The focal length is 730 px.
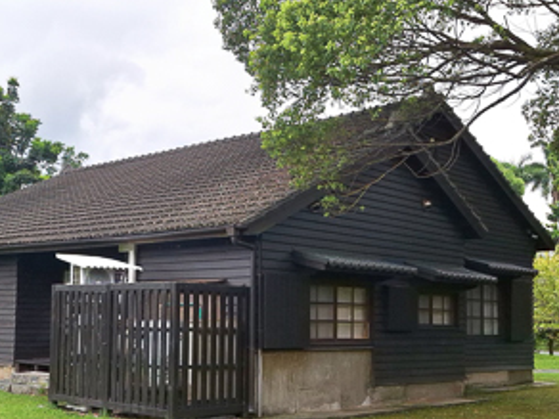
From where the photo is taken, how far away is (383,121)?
47.0 feet

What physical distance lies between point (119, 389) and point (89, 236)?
136 inches

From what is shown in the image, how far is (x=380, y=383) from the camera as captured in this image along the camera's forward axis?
42.9ft

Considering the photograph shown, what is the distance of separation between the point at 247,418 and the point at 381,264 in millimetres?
3555

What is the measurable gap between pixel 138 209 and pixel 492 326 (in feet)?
29.1

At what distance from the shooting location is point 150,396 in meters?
9.99

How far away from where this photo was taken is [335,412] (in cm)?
1191

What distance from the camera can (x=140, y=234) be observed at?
12.0m

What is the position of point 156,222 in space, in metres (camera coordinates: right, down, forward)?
(-2.13, 0.23, 12.39)

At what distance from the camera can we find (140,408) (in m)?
10.0

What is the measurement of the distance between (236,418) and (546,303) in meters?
22.8

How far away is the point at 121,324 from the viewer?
1045 centimetres

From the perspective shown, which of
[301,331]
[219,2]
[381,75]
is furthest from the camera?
[219,2]

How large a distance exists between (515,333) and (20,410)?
11.6 metres

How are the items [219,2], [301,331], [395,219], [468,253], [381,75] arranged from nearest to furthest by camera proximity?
[381,75] → [301,331] → [395,219] → [468,253] → [219,2]

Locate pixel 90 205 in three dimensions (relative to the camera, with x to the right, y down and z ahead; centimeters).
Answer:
(-412, -8, 1561)

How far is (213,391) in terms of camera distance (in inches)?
408

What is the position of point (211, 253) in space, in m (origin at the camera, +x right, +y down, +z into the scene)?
(-1.11, 0.72, 11.70)

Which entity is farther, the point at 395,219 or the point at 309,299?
the point at 395,219

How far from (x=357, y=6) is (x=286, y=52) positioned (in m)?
1.38

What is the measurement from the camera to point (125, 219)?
13.4 meters

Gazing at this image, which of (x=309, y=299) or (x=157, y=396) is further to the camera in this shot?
(x=309, y=299)
